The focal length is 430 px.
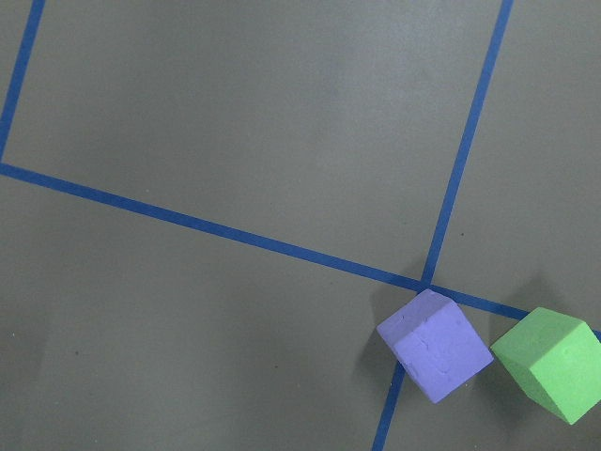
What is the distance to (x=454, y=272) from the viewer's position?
0.397 metres

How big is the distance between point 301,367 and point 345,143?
0.672 feet

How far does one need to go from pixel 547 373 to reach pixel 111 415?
0.365 metres

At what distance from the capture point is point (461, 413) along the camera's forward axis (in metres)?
0.399

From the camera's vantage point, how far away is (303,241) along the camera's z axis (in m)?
0.386

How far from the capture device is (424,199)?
394 mm

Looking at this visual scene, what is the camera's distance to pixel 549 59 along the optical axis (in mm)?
401

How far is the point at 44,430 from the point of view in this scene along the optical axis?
0.373m

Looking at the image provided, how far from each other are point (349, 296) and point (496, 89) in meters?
0.233

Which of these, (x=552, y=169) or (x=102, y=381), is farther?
(x=552, y=169)

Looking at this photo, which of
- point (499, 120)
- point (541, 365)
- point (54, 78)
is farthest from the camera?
point (499, 120)

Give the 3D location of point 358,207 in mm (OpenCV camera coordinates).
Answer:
(52, -15, 390)

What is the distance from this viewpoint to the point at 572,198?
40.4 centimetres

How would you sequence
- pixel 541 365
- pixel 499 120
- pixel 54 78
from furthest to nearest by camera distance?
pixel 499 120 → pixel 54 78 → pixel 541 365

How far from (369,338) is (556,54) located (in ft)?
1.035

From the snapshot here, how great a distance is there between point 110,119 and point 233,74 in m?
0.113

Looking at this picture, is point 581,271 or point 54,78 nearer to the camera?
point 54,78

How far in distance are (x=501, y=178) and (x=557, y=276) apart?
10.6 cm

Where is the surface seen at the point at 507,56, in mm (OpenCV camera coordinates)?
(190, -154, 398)

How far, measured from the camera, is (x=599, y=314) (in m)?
0.408

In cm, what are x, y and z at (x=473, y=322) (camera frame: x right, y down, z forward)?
(15.9, 9.1, 39.9)

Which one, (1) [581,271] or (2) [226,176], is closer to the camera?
(2) [226,176]

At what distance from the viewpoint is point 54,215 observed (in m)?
0.371
